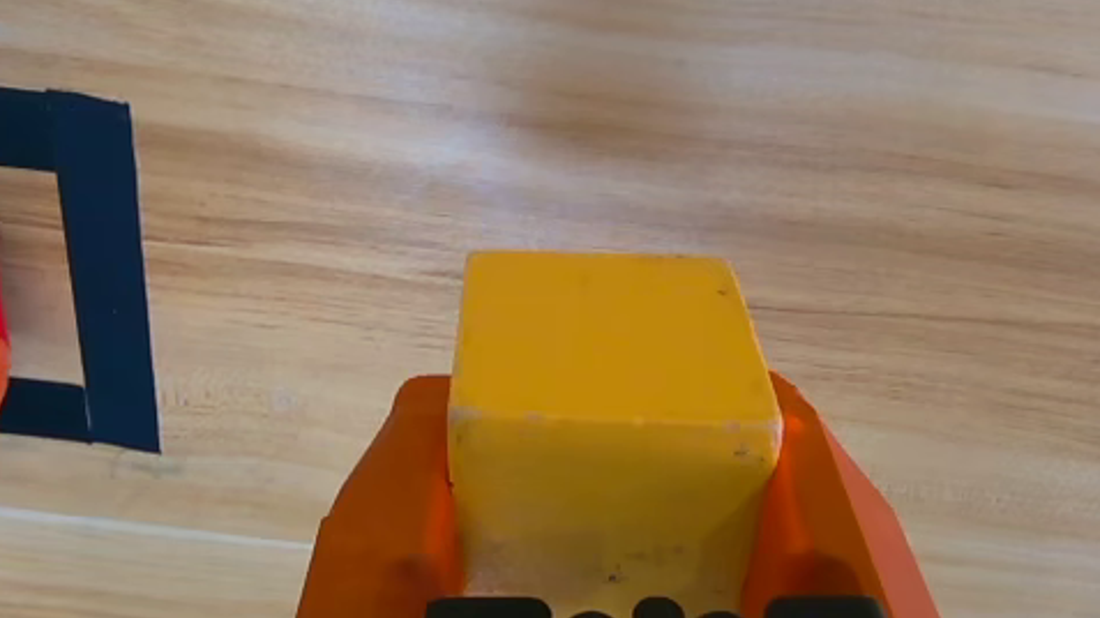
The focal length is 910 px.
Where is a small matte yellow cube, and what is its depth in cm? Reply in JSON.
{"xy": [614, 418], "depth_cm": 11.3}
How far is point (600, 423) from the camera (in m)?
0.113
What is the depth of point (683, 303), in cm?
13.4
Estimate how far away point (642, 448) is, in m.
0.114
